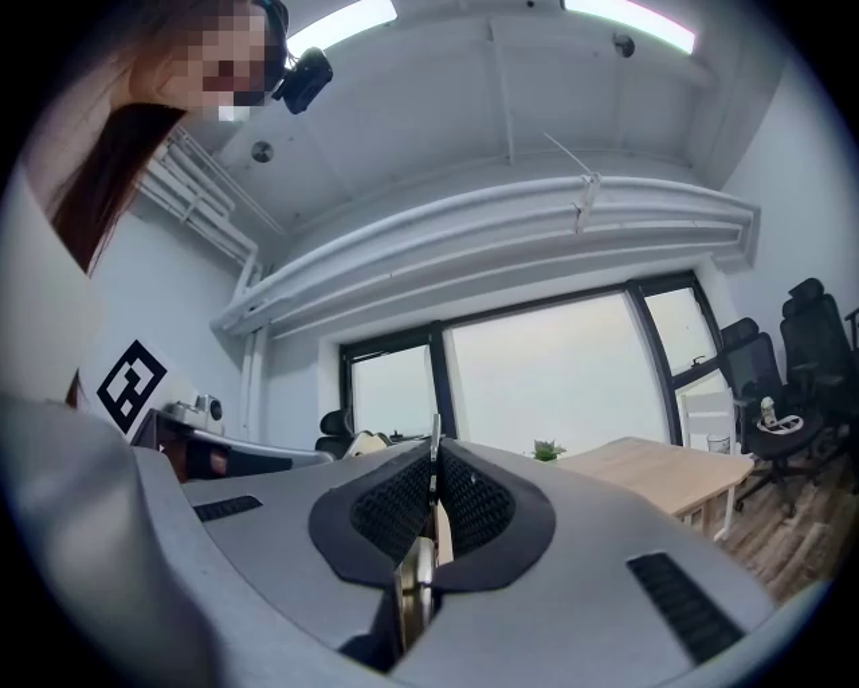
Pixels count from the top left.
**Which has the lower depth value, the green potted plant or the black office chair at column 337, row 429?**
Should be the green potted plant.

